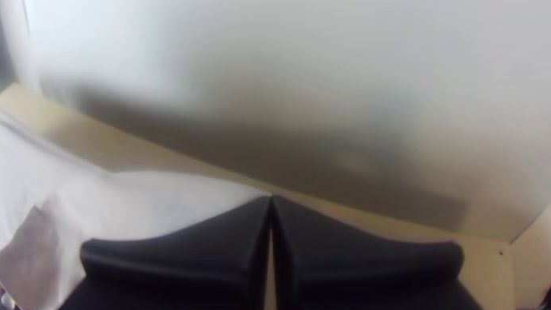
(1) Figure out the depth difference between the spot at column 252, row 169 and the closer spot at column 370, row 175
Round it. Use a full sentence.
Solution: Compared with the spot at column 370, row 175, the spot at column 252, row 169 is farther from the lens by 12 cm.
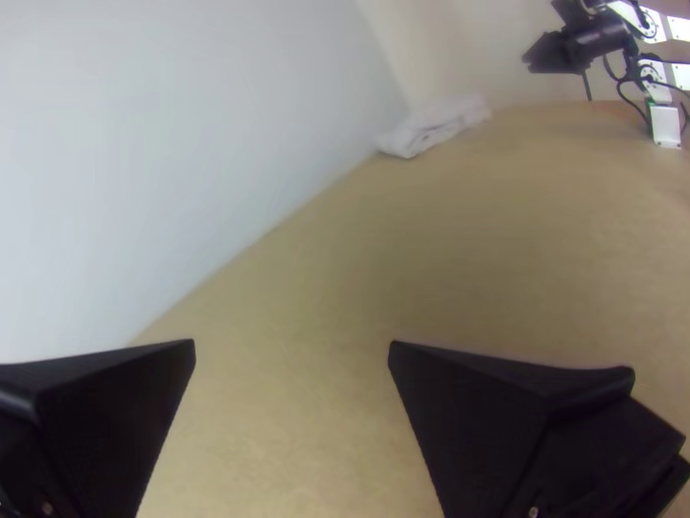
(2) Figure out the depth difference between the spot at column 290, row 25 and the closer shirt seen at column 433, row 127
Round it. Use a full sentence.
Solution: Compared with the shirt seen at column 433, row 127, the spot at column 290, row 25 is farther from the lens by 15 cm.
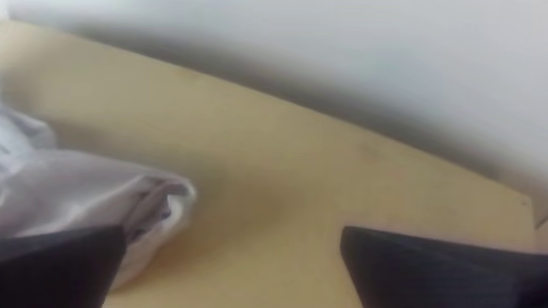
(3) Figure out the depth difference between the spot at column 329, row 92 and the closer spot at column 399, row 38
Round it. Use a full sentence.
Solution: Compared with the spot at column 399, row 38, the spot at column 329, row 92 is farther from the lens by 15 cm.
